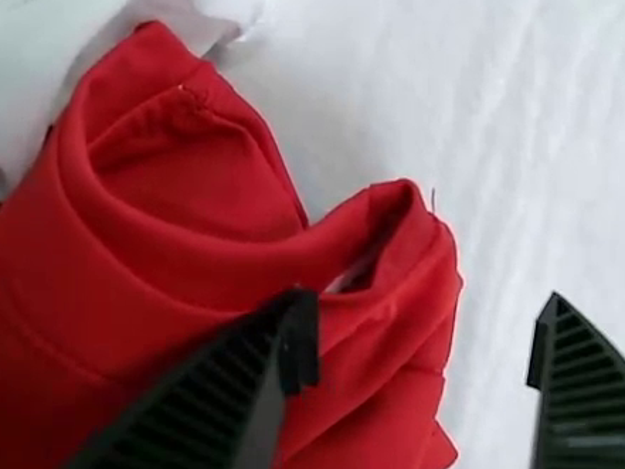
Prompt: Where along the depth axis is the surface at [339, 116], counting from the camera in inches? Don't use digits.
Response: seven inches

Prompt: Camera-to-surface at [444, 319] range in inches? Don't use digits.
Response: six inches

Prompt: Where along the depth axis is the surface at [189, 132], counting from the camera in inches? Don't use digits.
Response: six inches

